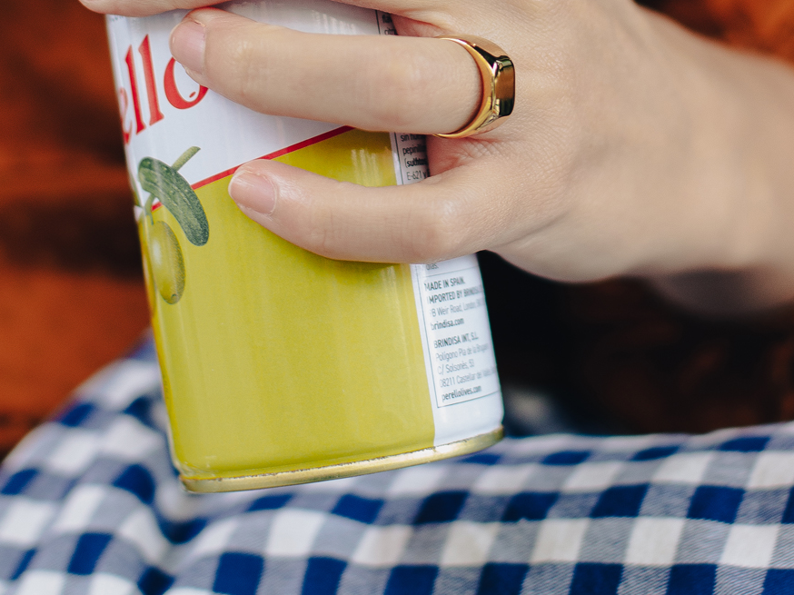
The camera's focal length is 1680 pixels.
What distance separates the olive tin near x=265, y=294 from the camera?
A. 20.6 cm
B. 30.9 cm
B

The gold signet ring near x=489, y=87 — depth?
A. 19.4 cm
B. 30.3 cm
B

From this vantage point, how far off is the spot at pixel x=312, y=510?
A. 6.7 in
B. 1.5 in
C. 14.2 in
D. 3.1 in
C

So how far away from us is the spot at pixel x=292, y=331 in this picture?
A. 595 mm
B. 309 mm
B

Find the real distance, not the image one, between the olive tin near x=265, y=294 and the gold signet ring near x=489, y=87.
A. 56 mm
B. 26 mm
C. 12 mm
A

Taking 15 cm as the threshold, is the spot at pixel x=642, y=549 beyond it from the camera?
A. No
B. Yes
B

